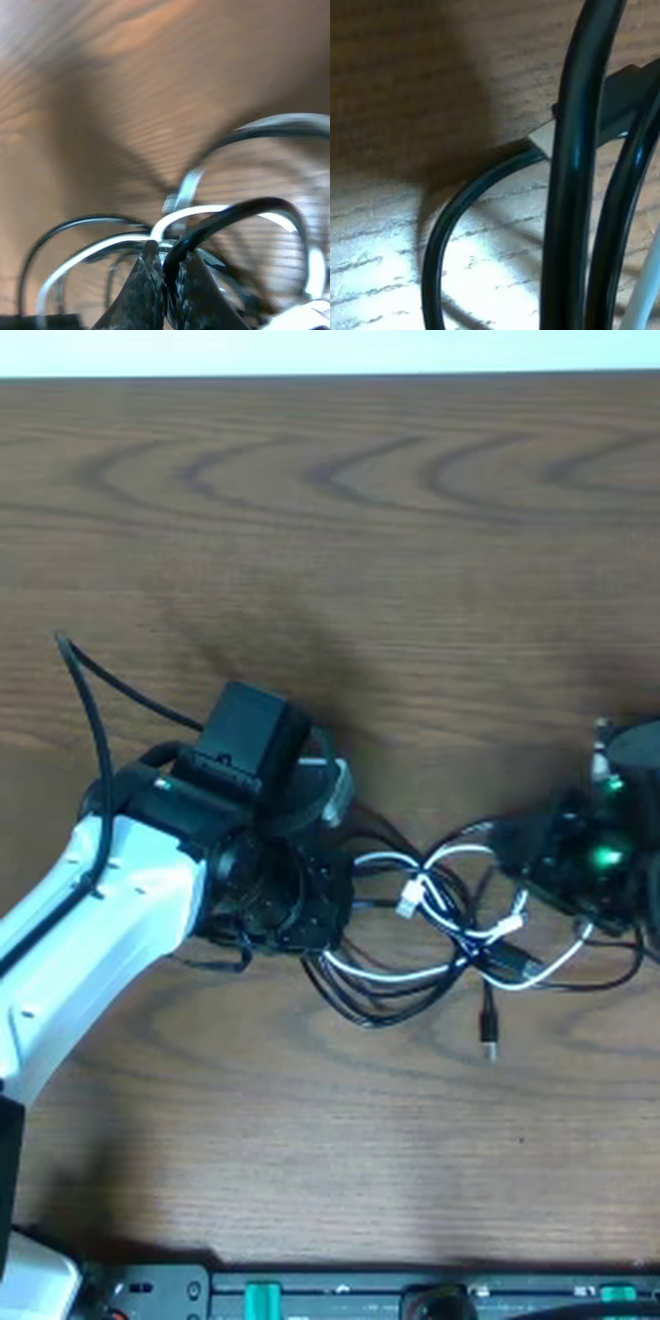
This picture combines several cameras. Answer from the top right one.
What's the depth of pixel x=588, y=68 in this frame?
72 mm, roughly.
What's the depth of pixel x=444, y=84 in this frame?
123 mm, roughly.
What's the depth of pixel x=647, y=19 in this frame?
128 mm, roughly.
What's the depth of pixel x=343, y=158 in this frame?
123 mm, roughly.
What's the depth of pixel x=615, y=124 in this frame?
126 mm, roughly.
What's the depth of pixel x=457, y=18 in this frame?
121 mm, roughly.
